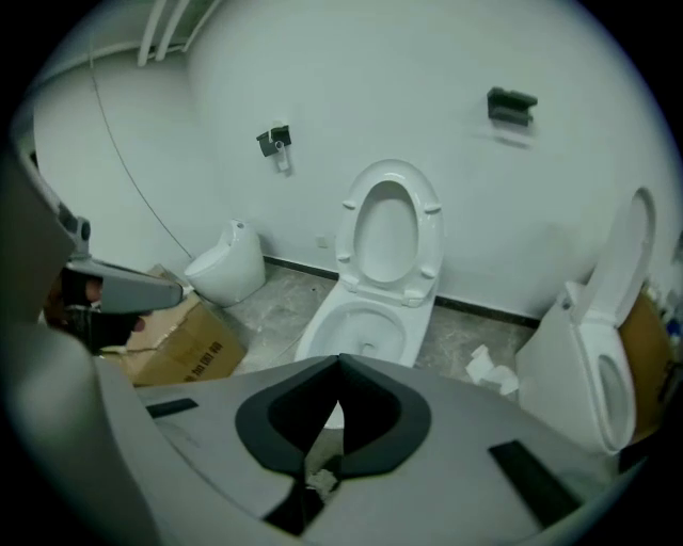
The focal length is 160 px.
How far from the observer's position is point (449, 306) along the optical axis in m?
0.901

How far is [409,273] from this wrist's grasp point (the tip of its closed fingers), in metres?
0.432

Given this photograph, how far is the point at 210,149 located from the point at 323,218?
1.355 meters

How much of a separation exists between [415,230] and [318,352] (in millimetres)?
495

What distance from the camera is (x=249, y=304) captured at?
1197 mm

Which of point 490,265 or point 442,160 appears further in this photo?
point 490,265

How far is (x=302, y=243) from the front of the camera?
121.5 cm

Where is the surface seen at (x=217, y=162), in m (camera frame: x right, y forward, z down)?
(-1.144, 1.088, -1.016)

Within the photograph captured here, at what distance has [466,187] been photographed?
0.519m

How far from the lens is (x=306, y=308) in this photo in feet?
3.595

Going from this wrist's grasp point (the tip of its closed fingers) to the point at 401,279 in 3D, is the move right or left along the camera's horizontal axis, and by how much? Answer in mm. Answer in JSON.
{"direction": "right", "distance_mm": 202}

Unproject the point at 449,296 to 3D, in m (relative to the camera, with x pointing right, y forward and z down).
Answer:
(0.670, 0.874, 0.152)

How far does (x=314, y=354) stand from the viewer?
472 mm

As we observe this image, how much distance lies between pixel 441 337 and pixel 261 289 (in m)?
1.391

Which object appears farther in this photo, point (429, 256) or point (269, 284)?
point (269, 284)

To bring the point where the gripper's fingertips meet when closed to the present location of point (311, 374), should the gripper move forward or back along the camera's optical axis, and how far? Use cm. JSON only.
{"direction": "back", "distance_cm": 3.0}

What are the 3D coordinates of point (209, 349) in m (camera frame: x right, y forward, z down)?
(-0.648, 0.616, 0.380)

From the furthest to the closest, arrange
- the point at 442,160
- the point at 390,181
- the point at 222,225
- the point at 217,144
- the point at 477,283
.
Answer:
the point at 222,225, the point at 217,144, the point at 477,283, the point at 442,160, the point at 390,181

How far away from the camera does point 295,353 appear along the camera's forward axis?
2.729 ft

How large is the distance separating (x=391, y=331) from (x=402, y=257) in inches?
11.36

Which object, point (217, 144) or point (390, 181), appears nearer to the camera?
point (390, 181)

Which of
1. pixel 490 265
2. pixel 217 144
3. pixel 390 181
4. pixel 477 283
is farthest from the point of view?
pixel 217 144

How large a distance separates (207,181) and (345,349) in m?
1.921

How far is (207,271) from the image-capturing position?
0.940 metres

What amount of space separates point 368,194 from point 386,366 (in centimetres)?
47.6

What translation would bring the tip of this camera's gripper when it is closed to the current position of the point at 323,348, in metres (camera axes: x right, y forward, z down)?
(-0.055, 0.441, 0.222)

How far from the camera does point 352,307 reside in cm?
59.9
